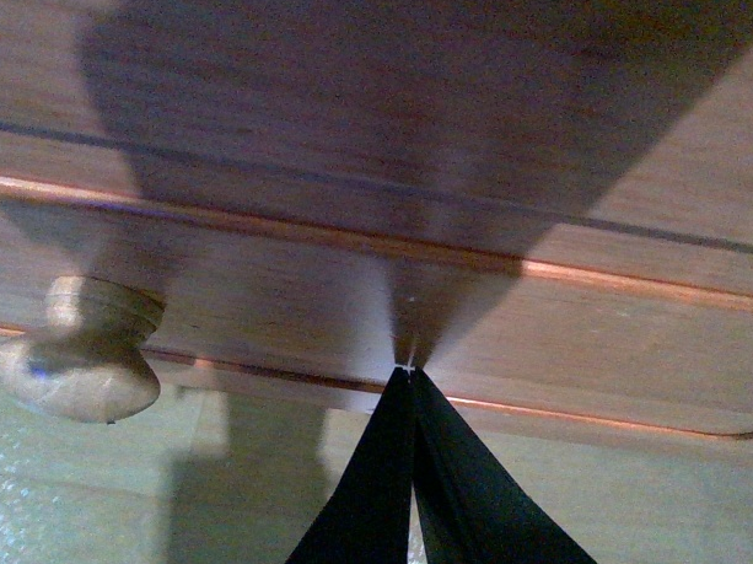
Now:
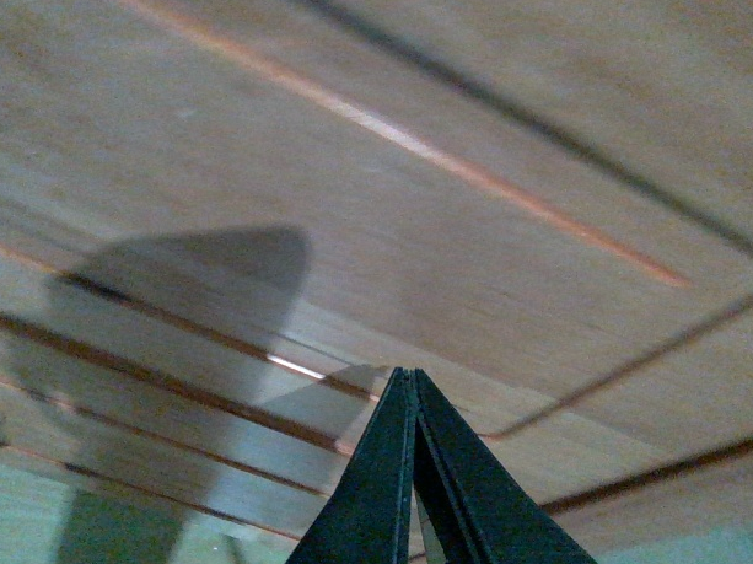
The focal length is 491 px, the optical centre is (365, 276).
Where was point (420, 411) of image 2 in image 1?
on the gripper
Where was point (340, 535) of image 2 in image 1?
on the gripper
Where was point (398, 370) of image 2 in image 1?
on the gripper
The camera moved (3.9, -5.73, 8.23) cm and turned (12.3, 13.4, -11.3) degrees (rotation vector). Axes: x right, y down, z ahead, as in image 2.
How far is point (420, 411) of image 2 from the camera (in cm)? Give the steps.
In image 1: it moves with the camera, so can't triangulate
Estimated depth ≈ 8.4 cm
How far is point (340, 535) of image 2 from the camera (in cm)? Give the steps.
In image 1: it moves with the camera, so can't triangulate
Estimated depth ≈ 6.0 cm
